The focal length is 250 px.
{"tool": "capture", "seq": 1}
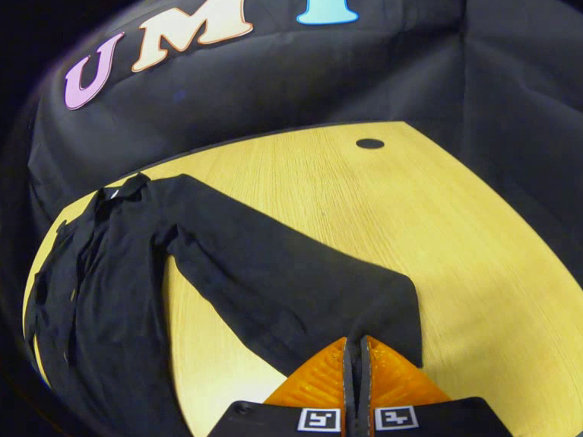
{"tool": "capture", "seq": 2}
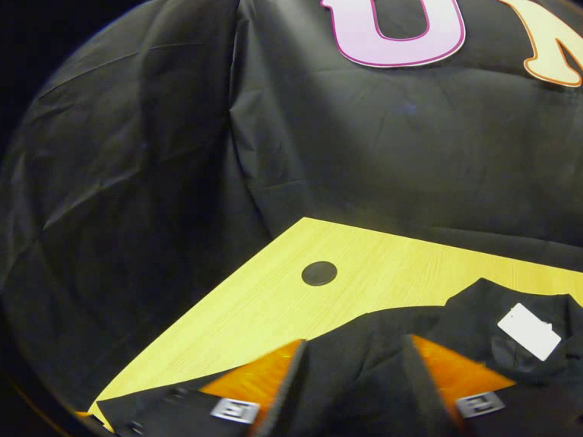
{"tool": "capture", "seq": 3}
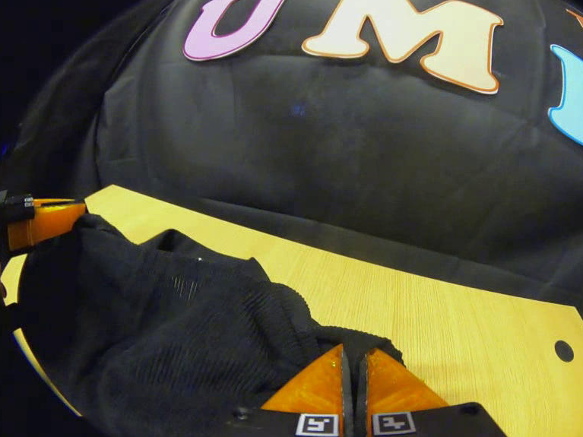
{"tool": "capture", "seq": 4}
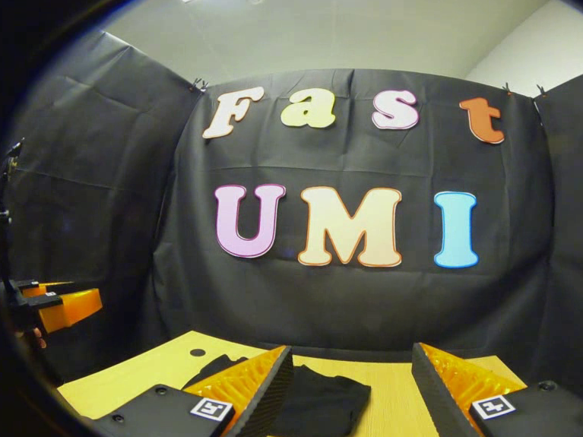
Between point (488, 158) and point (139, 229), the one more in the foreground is point (488, 158).
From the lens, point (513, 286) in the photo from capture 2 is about 207 millimetres away.
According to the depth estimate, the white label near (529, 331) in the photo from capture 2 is 145 millimetres from the camera.
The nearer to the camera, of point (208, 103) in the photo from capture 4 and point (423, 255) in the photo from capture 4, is point (423, 255) in the photo from capture 4.
